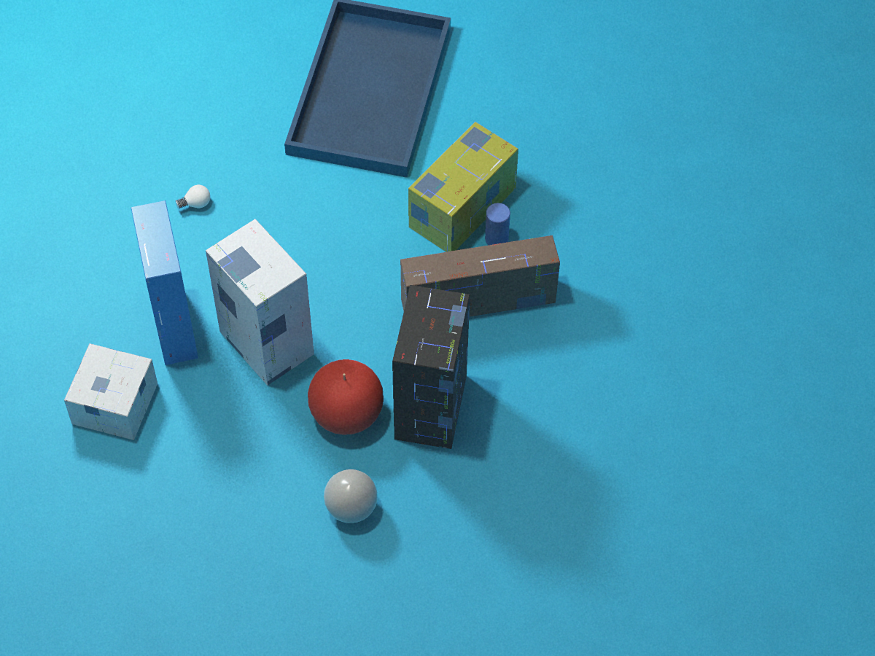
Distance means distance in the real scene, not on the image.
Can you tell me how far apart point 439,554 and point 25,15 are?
0.912 metres

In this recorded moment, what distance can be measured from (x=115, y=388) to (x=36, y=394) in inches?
4.47

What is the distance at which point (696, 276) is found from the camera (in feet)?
7.034

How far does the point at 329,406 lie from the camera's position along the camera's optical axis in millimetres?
1975

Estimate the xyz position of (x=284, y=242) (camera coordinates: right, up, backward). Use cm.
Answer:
(-17.9, 10.0, -216.5)

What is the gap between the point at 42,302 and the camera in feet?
6.950

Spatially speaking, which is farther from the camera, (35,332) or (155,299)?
(35,332)

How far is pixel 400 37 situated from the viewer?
7.639 feet

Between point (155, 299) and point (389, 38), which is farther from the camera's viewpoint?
point (389, 38)

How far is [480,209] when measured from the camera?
215.2cm

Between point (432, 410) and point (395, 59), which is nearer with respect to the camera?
point (432, 410)

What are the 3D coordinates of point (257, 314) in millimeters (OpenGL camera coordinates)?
(-188, 14, -1936)

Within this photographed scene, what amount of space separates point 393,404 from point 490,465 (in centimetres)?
13.5

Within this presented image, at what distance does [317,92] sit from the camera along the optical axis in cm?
228.1

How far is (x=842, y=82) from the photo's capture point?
2.299m

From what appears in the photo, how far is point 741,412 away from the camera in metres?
2.049

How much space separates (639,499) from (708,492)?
0.075 m
